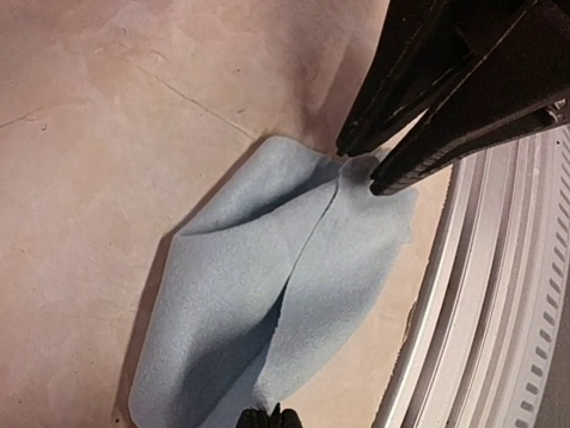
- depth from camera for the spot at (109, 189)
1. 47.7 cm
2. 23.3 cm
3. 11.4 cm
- 3
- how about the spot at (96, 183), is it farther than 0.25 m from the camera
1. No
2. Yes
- 1
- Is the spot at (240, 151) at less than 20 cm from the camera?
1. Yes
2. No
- 1
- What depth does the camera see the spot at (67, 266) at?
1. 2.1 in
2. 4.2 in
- 2
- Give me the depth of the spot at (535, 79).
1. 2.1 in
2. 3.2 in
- 2
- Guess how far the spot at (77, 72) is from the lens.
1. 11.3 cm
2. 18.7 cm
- 1
